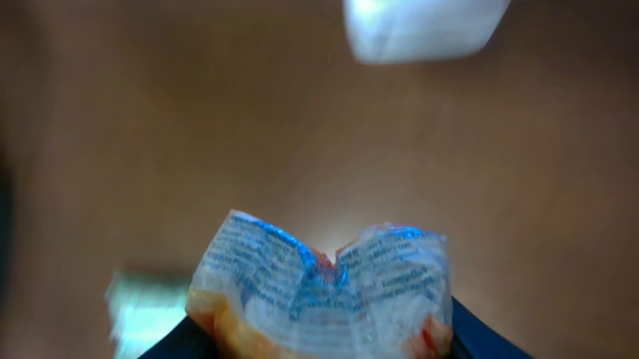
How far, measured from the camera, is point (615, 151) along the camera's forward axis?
0.695ft

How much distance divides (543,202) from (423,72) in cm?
12.6

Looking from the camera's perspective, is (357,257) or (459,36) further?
(459,36)

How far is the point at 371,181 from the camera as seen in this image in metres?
0.259

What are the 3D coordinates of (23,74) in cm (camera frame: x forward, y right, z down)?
(35.4, -32.3, -11.5)

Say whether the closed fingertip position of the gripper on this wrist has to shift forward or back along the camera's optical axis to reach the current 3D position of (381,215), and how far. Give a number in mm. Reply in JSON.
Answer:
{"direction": "forward", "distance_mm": 165}

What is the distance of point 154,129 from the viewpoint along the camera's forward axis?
312mm

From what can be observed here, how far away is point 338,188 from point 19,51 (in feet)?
1.254

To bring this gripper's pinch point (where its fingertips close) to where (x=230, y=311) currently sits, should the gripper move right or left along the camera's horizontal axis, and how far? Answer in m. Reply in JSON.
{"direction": "left", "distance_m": 0.017}

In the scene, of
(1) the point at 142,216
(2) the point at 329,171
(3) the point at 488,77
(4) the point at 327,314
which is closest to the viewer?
(4) the point at 327,314

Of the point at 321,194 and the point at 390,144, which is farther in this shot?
the point at 321,194

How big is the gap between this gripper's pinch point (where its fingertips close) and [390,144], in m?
0.178

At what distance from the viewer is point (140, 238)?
13.18 inches

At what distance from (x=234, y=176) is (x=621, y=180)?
0.289m

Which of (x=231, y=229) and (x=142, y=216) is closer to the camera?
(x=231, y=229)

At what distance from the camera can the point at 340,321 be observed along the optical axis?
0.064 metres

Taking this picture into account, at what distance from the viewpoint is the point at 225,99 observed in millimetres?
286

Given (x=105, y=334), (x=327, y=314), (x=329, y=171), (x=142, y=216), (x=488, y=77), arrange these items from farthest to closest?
(x=105, y=334) → (x=142, y=216) → (x=329, y=171) → (x=488, y=77) → (x=327, y=314)

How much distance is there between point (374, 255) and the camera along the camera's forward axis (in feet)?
0.233

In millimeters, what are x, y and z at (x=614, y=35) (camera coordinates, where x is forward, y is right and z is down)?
(204, 189, -91)

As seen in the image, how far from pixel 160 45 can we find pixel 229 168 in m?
0.132

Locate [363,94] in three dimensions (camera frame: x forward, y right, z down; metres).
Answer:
(0.252, 0.037, -0.065)

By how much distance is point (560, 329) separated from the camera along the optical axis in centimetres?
23.4

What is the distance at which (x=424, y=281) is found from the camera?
65 mm

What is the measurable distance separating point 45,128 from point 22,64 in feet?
0.240

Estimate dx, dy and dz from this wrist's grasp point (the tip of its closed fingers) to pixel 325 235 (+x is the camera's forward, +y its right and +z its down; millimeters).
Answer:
(180, 8, 14)

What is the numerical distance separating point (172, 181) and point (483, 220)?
0.906 feet
